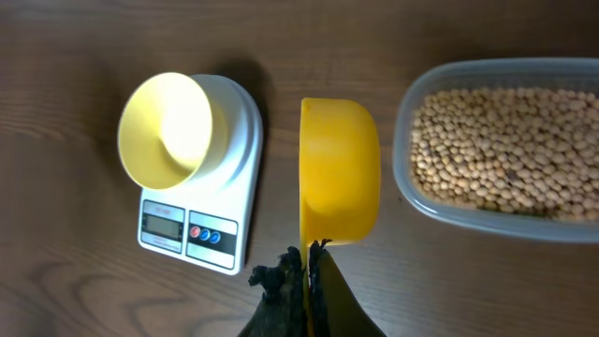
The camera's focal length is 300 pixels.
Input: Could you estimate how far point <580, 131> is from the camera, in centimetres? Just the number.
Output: 20.9
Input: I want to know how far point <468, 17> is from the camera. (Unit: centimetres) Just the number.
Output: 28.9
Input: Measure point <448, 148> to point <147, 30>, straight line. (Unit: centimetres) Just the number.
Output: 43.4
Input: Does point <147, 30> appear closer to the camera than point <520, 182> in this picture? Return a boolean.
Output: false
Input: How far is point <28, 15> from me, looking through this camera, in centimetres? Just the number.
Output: 55.2
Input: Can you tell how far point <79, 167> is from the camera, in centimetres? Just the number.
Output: 46.0
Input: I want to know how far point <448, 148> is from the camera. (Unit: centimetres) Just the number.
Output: 23.9
